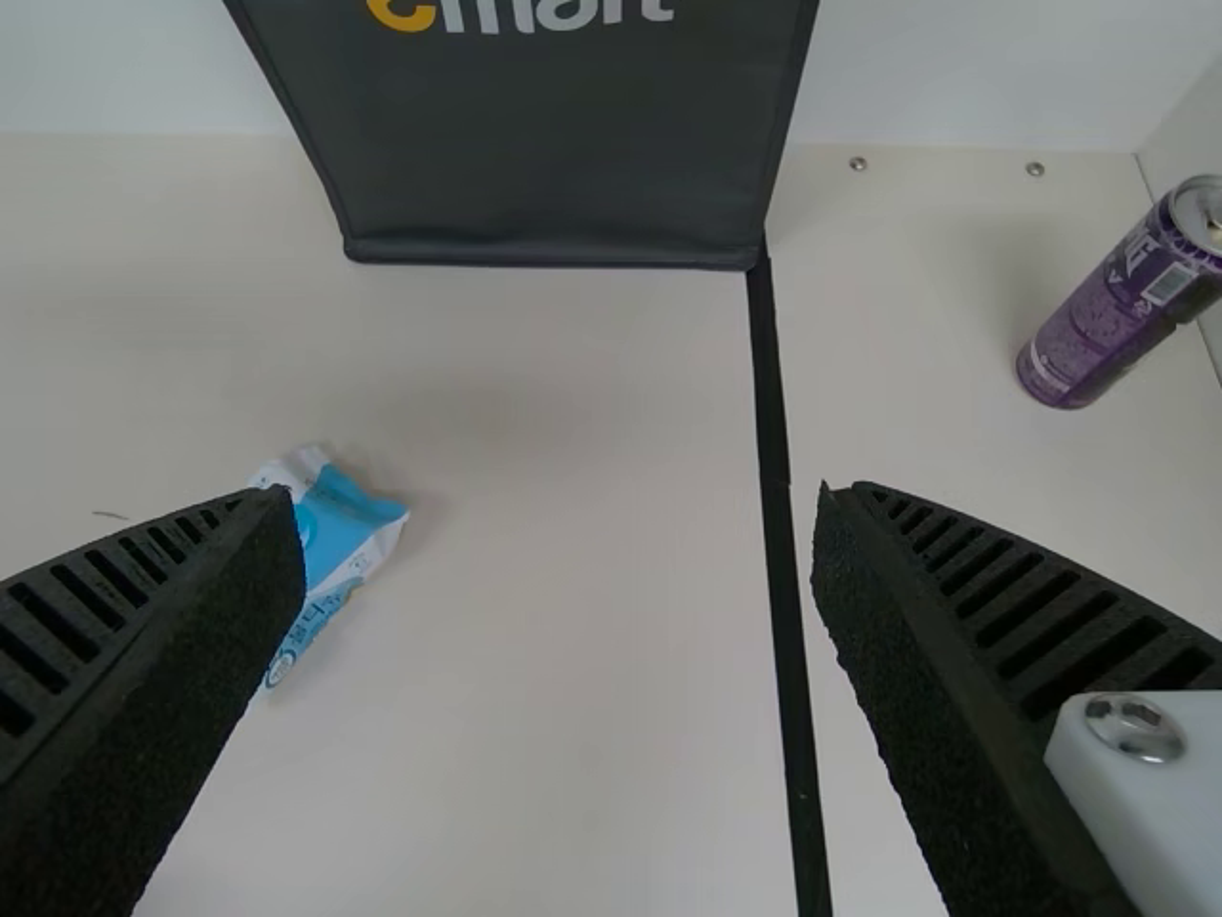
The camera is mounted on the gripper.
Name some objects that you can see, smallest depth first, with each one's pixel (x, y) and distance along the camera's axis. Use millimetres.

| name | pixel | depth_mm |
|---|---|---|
| purple can | [1167, 270] | 379 |
| blue and white packet | [346, 533] | 407 |
| black emart bag | [520, 132] | 441 |

